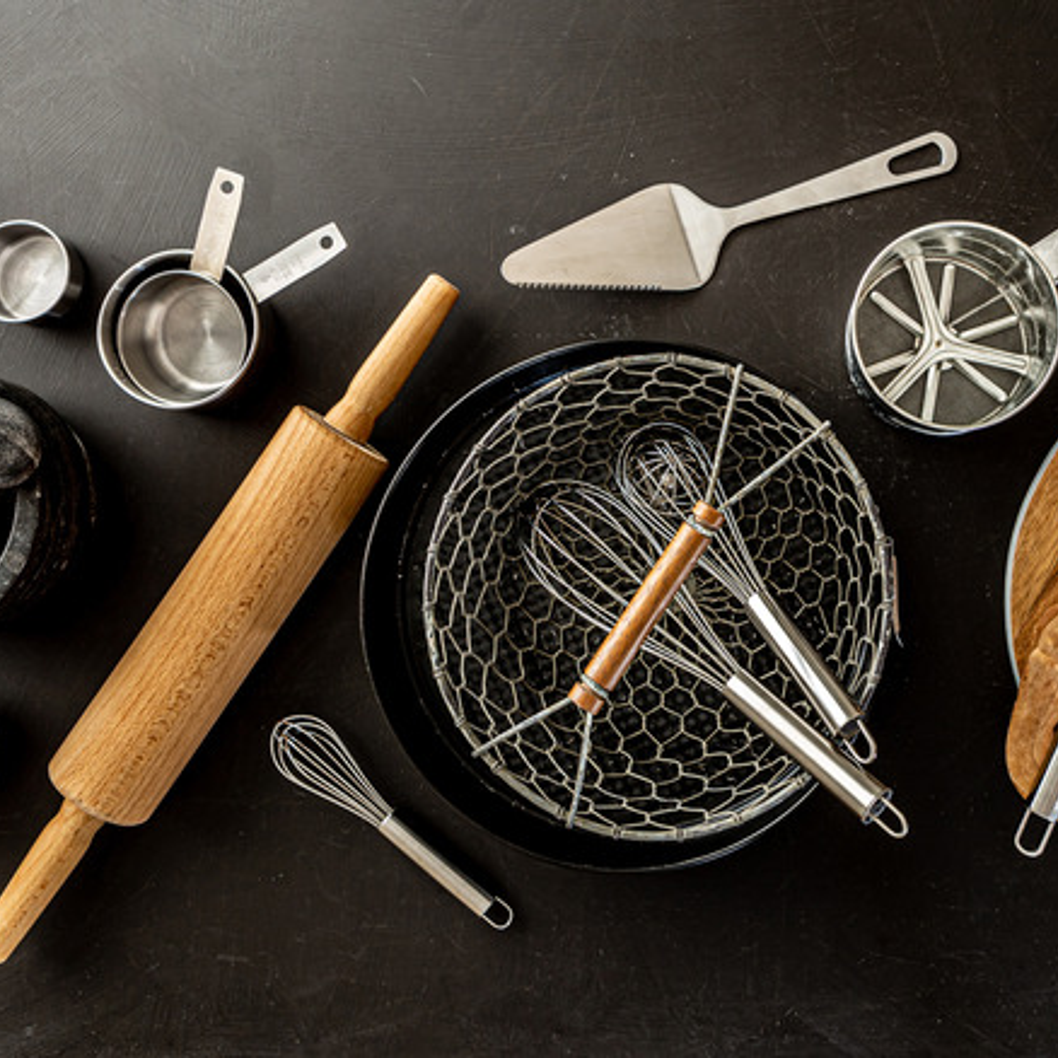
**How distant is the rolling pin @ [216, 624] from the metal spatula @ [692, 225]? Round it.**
Just about 0.34 metres.

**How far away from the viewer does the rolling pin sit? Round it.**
Roughly 0.60 metres from the viewpoint.

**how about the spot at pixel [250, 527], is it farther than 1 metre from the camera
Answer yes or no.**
No.

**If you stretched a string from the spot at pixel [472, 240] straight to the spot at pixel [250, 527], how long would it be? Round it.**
0.21 metres

